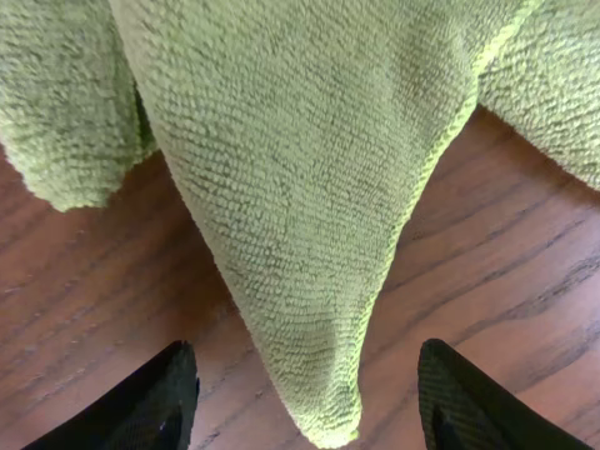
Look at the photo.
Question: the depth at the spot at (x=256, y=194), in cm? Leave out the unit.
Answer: 8.5

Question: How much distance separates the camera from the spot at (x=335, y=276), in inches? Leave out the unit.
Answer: 4.1

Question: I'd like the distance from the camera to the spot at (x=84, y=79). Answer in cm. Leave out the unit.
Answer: 9.9

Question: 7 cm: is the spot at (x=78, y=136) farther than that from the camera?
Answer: Yes.

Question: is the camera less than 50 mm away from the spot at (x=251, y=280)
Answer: No.

